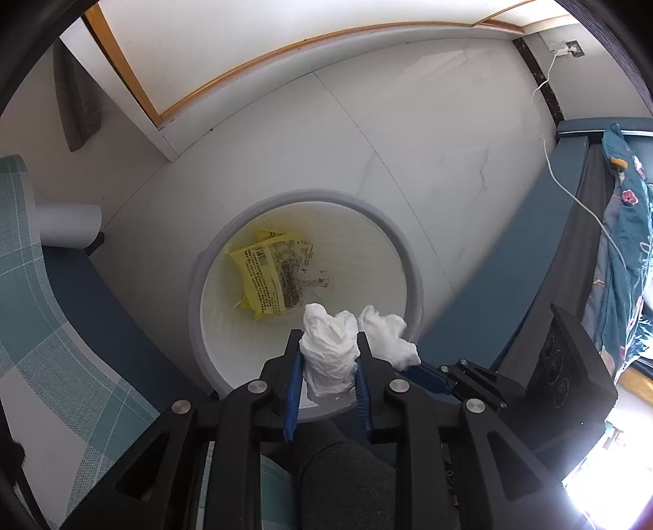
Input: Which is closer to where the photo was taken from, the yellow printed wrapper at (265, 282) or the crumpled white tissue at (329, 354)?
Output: crumpled white tissue
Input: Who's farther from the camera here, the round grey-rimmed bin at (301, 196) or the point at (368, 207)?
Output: point at (368, 207)
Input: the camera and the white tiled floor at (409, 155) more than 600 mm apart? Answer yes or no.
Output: no
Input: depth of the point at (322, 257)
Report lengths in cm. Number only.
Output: 35.4
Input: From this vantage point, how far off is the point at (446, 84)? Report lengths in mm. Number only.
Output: 443
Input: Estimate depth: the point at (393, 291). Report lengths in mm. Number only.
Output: 240
